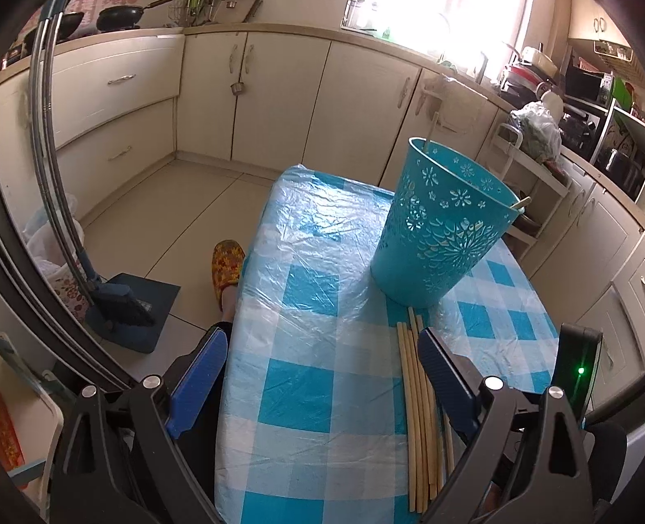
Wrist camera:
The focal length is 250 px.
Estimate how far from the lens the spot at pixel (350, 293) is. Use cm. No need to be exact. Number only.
27
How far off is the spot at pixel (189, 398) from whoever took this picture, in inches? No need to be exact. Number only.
3
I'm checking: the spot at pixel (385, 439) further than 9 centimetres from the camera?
yes
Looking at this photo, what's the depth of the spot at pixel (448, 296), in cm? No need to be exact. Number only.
31
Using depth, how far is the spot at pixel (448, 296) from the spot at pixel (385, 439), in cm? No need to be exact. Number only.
21
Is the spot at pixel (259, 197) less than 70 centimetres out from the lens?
no
